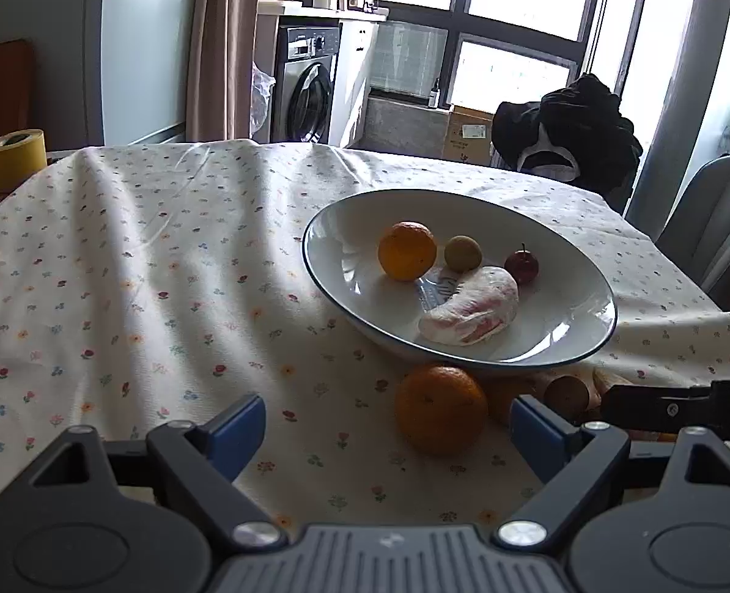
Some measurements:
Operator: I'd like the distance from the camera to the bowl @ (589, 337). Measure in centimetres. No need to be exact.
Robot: 24 centimetres.
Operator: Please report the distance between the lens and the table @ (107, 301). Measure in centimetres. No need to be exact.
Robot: 24 centimetres.
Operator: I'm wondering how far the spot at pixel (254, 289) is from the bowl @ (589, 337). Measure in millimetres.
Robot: 206 millimetres.
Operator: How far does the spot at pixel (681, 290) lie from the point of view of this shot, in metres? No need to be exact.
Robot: 0.37 metres.
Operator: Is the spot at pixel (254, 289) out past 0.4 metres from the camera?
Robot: No.
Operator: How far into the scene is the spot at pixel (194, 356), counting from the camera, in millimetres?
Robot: 229 millimetres.
